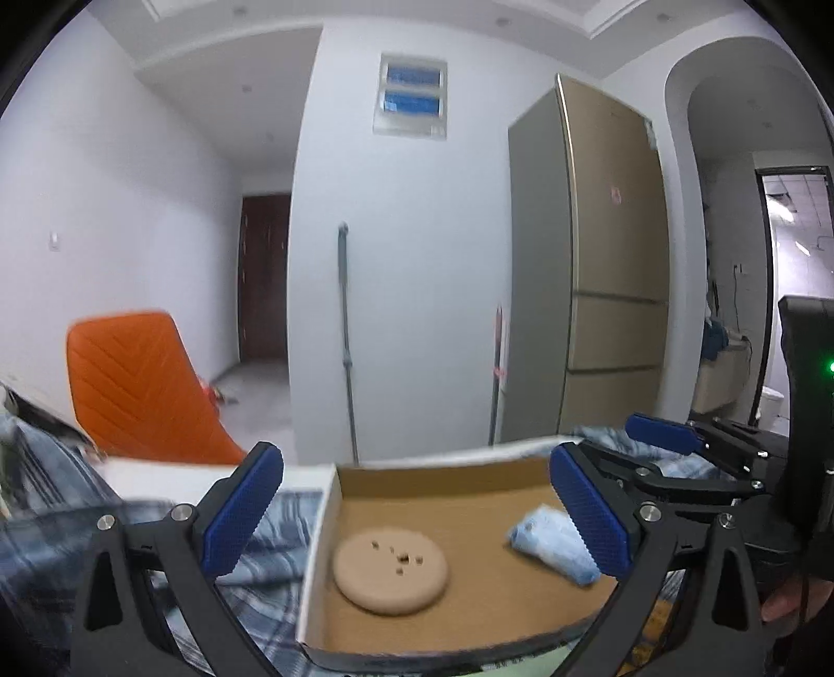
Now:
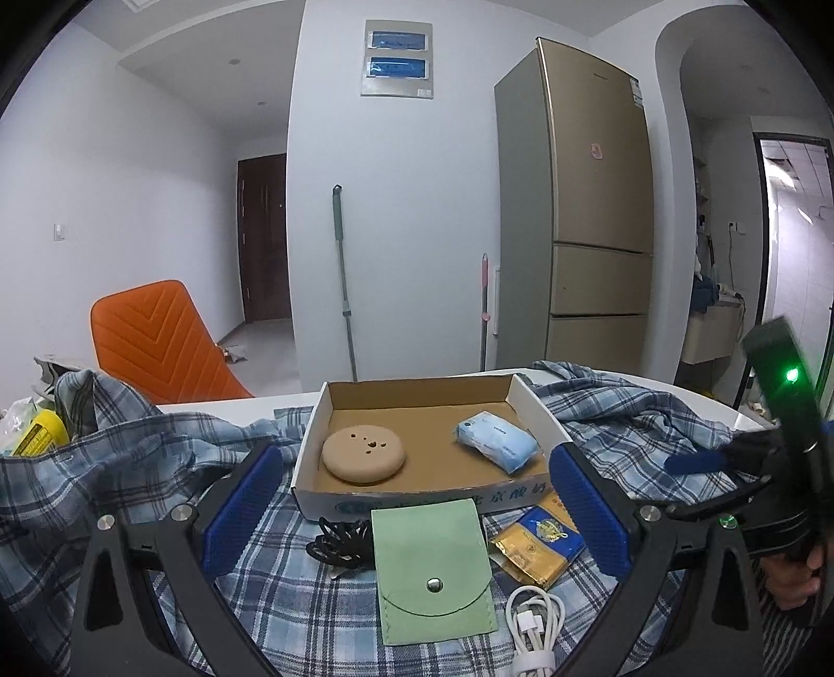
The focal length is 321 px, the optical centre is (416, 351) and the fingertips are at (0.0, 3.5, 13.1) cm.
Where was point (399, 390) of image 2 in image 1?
[432, 478]
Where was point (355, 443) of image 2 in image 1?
[379, 556]
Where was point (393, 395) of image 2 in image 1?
[424, 483]
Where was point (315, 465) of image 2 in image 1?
[325, 587]
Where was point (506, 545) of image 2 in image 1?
out of view
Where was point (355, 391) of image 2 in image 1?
[372, 478]
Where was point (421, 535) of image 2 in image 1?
out of view
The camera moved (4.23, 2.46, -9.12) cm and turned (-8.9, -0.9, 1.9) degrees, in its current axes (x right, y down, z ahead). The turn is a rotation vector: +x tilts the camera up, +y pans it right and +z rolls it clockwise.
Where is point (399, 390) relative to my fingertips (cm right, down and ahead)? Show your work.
Same point in image 1: (432, 478)
Lens distortion: small
Without the rotation = (432, 478) rotated by (8.9, 0.9, -1.9) degrees = (439, 423)
Disparity in x = 439 − 399 = 40 px
Pixels from centre = 439 − 416 = 23 px
Depth = (focal length × move right − pixels from centre × move ahead) ÷ disparity = (321 × 4.23 − 23 × (-9.12)) ÷ 40 = (1357.83 − (-209.76)) ÷ 40 = 1567.59 ÷ 40 = 39.2 cm
Right of the camera = (x − centre x) × depth ÷ focal length = (399 − 416) × 39.2 ÷ 321 = -2.1 cm
Down from the camera = (y − centre y) × depth ÷ focal length = (390 − 351) × 39.2 ÷ 321 = 4.8 cm
Offset = (right, down, depth) − fingertips = (-2.1, 4.8, 39.2) − (0.0, 3.5, 13.1) = (-2.1, 1.3, 26.1) cm
Between the fingers? no
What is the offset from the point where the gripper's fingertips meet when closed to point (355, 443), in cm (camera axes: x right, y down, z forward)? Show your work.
Same point in image 1: (379, 556)
Lens distortion: too large to triangulate
Depth ≈ 30.6 cm
Right of the camera ≈ -6.1 cm
Down from the camera ≈ 9.2 cm
Offset = (right, down, depth) − fingertips = (-6.1, 9.2, 30.6) − (0.0, 3.5, 13.1) = (-6.1, 5.7, 17.5) cm
Between the fingers? no
